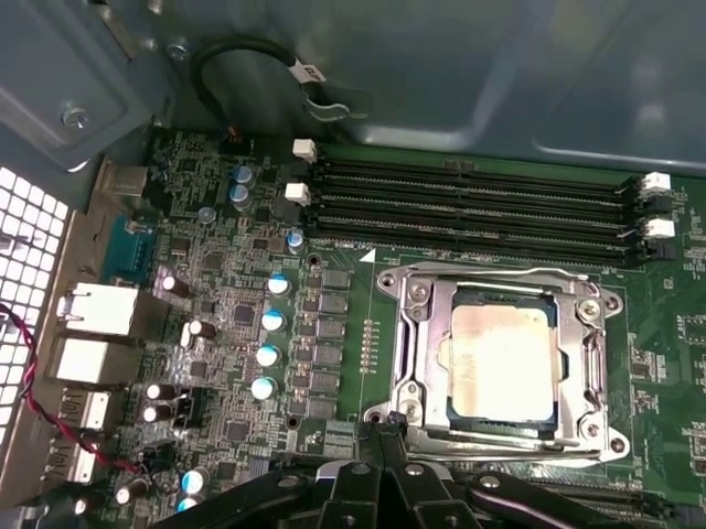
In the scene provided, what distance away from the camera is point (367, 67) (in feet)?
0.52

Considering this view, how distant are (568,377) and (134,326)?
6.49 inches

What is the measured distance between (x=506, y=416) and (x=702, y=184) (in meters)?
0.14

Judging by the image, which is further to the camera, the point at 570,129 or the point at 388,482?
the point at 570,129

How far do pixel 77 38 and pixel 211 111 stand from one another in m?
0.06

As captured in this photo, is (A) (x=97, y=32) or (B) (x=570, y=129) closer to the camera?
(A) (x=97, y=32)

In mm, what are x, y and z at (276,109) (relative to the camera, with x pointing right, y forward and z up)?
(-32, 185, 68)

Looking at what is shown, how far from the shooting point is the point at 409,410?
0.552 ft

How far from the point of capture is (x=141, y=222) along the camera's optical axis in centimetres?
19.0

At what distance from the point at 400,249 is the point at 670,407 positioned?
125 mm

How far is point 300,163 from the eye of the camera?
18.2 centimetres

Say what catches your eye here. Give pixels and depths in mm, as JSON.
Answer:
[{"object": "green motherboard", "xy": [231, 309], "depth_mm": 183}, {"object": "cpu", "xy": [499, 364], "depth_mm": 169}]

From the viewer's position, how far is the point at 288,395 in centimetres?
17.5

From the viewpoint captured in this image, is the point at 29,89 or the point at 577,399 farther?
the point at 577,399

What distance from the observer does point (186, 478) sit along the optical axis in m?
0.16

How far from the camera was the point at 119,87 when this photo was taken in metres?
0.13

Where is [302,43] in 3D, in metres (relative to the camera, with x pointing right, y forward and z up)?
(-0.017, 0.151, 0.079)

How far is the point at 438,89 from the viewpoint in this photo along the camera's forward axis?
16.7cm
